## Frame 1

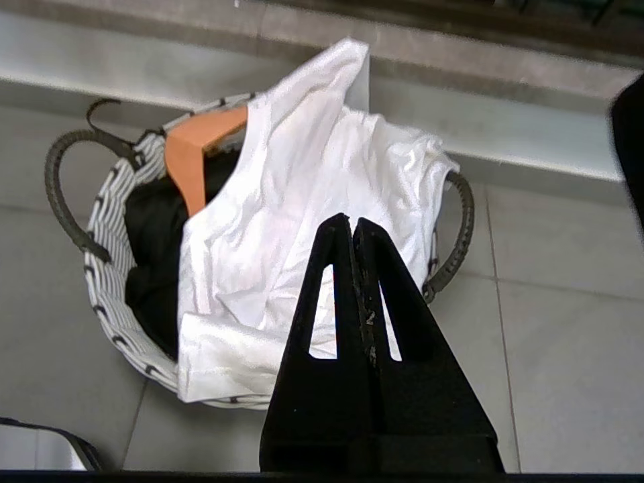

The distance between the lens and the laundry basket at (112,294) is 42.5 centimetres.
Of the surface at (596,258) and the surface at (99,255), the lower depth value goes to the surface at (99,255).
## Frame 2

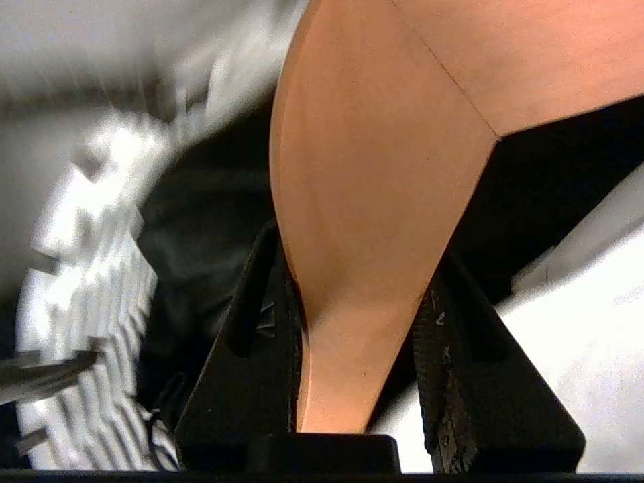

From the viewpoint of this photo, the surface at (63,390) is 16.8 centimetres away.
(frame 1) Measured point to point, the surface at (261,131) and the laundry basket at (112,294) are 23.3 centimetres apart.
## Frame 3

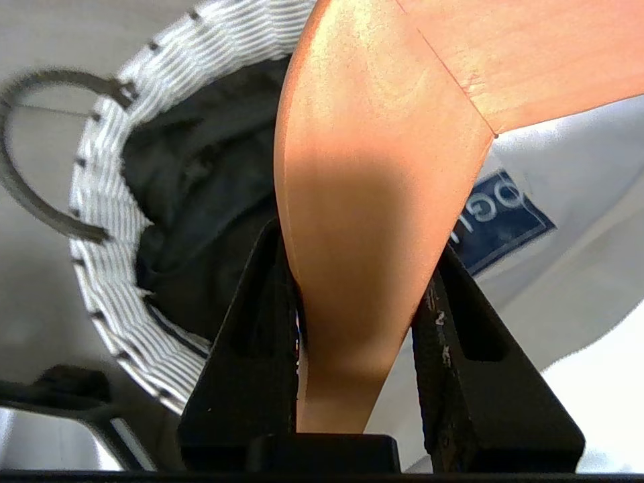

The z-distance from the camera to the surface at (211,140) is 34.7 centimetres.
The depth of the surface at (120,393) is 58.9 centimetres.
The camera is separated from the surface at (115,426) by 40.3 centimetres.
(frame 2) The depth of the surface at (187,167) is 14.7 centimetres.
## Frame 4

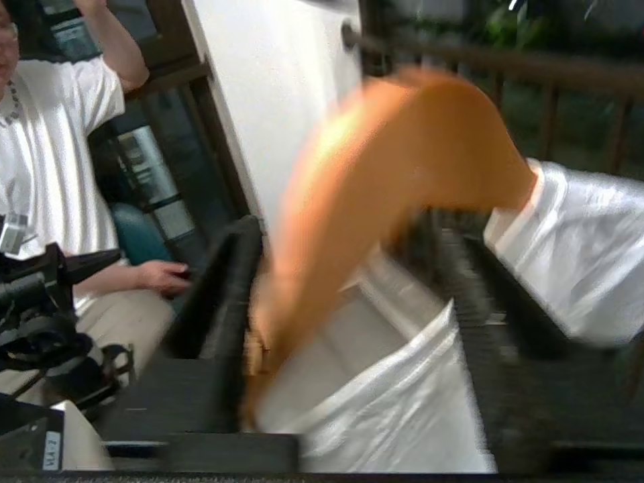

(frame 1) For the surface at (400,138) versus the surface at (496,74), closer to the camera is the surface at (400,138).
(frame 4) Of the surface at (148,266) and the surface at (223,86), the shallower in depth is the surface at (148,266).
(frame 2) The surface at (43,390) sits 15.9 centimetres from the camera.
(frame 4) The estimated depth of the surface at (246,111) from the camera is 132.5 centimetres.
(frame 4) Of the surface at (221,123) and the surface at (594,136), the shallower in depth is the surface at (594,136).
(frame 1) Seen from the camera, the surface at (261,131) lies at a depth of 48.8 centimetres.
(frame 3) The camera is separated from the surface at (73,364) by 60.7 centimetres.
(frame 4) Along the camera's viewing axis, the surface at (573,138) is 74.8 centimetres out.
